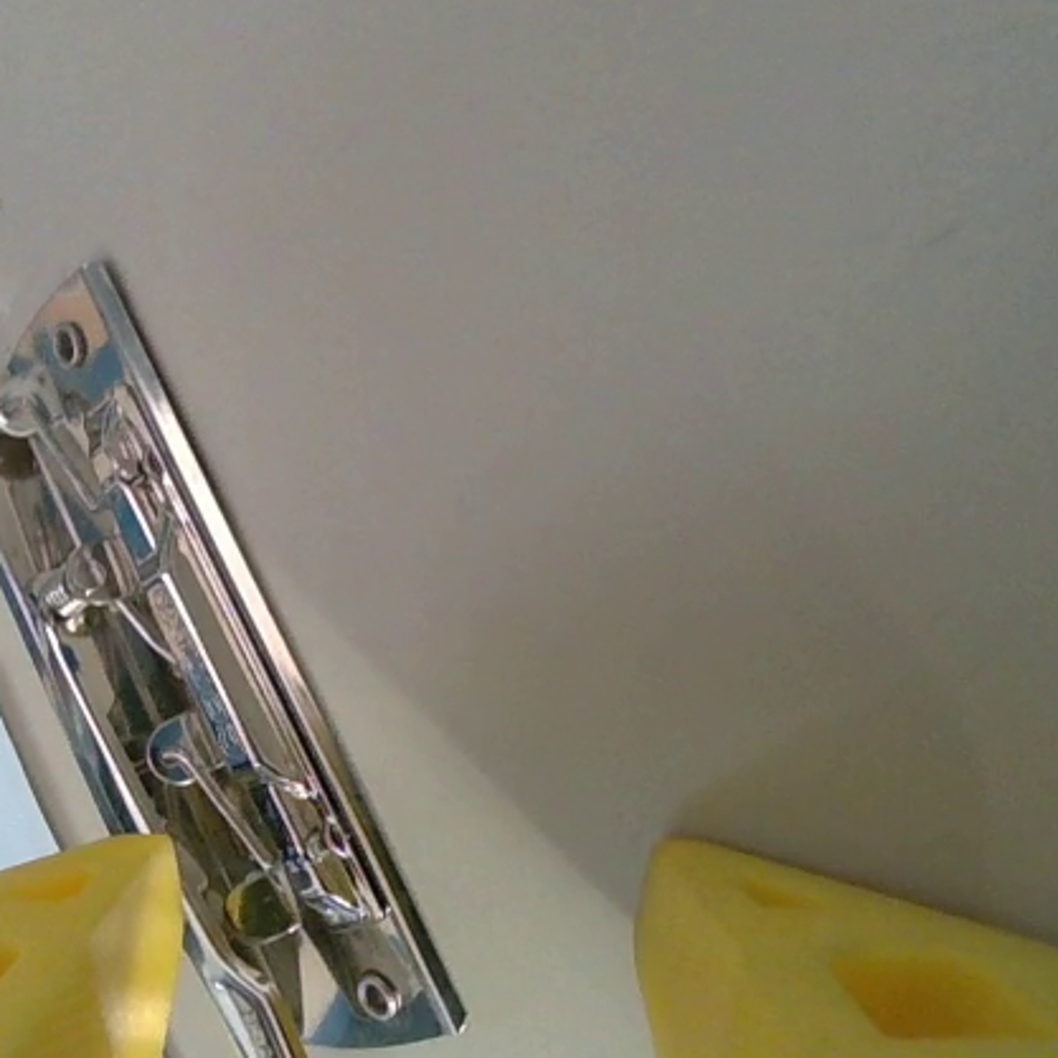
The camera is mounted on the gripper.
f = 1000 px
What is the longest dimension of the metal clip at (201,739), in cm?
Around 10.3 centimeters long.

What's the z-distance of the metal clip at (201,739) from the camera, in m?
About 0.124 meters.

